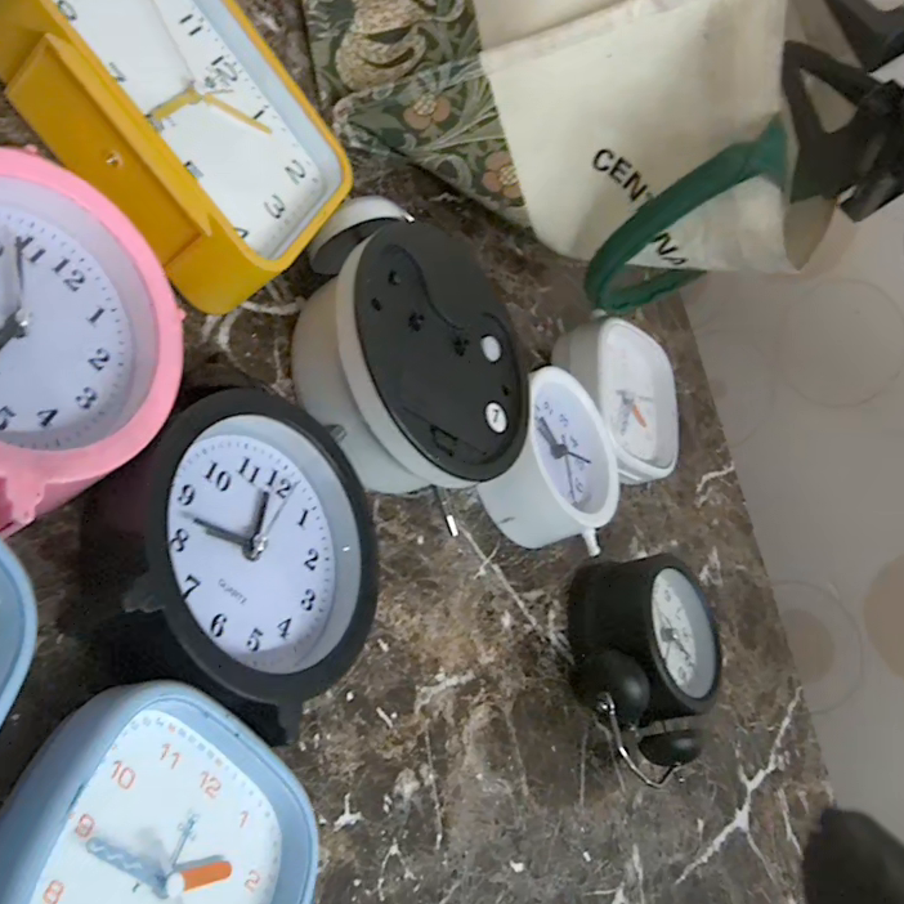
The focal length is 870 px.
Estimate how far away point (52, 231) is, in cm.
29.2
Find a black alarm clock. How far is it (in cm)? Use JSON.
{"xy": [228, 545], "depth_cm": 30.4}
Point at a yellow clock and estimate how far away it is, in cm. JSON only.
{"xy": [117, 40], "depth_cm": 34.2}
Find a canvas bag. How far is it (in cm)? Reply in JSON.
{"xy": [555, 8], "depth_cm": 44.6}
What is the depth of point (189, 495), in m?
0.30
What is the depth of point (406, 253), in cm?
39.4
